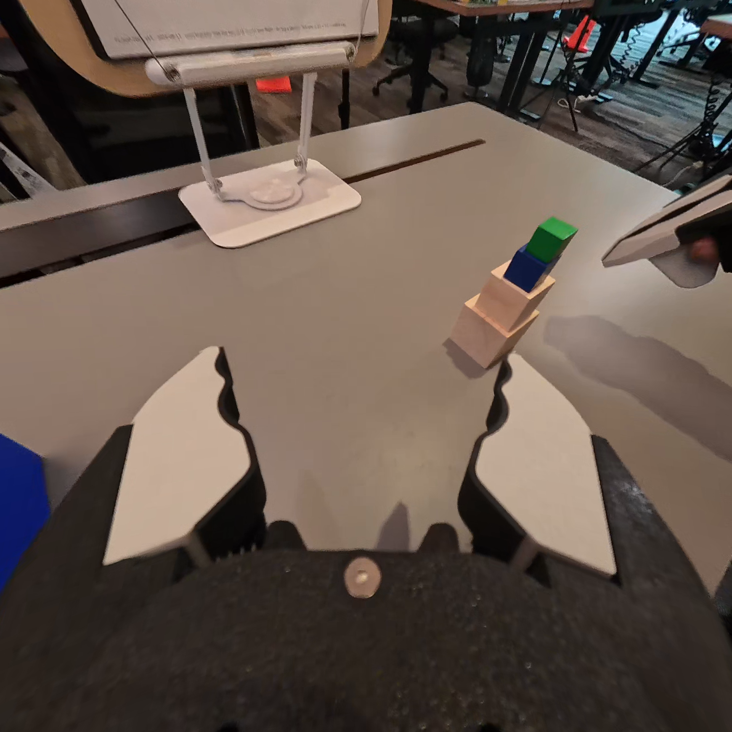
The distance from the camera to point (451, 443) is 26.1 cm.
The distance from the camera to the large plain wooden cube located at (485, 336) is 28.3 cm.
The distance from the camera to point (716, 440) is 27.8 cm.
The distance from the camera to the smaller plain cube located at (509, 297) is 25.0 cm.
